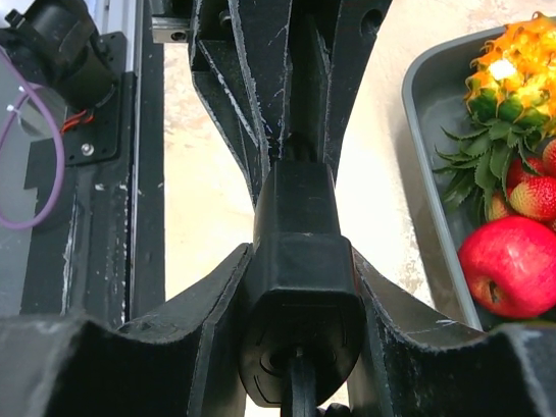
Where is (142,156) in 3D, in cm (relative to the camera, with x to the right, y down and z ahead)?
(-15.7, -6.0, 47.3)

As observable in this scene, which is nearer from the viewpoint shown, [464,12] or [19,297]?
[19,297]

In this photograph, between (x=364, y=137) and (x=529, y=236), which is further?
(x=364, y=137)

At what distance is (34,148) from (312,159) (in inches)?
18.82

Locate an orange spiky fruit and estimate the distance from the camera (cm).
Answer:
(534, 64), 30.8 cm

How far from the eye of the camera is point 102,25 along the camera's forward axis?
570mm

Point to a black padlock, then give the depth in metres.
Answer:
[295, 309], 0.082 metres

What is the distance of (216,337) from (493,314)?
30.6cm

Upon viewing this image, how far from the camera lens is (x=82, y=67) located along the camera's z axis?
0.451m

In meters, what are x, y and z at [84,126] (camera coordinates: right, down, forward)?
(-0.233, -0.098, 0.492)

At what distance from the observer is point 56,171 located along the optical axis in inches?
17.25

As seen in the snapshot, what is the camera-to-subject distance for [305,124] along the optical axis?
5.61 inches

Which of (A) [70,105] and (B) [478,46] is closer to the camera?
(B) [478,46]

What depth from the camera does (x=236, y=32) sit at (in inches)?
4.56

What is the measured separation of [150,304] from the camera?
15.87 inches

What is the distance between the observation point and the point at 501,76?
12.75 inches

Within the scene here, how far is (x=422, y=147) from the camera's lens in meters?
0.339

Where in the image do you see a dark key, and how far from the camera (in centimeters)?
[301,407], 7.8 centimeters

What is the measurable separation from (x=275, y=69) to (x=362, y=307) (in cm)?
7.5

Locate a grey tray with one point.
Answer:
(426, 156)

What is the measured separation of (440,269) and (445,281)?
0.038 feet
